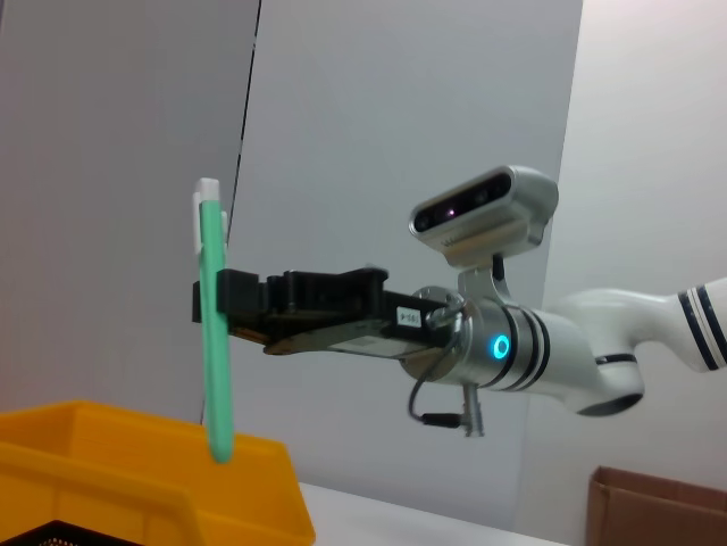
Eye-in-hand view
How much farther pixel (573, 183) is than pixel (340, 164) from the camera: 150.3 cm.
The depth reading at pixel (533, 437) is 260.6 cm.
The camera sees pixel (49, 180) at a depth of 58.7 cm.
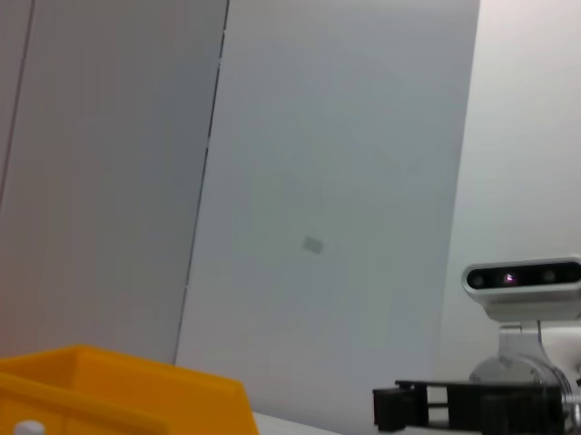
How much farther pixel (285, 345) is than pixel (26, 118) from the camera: 31.0 cm.
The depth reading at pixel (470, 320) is 80.4 cm.
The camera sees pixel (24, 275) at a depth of 56.3 cm.
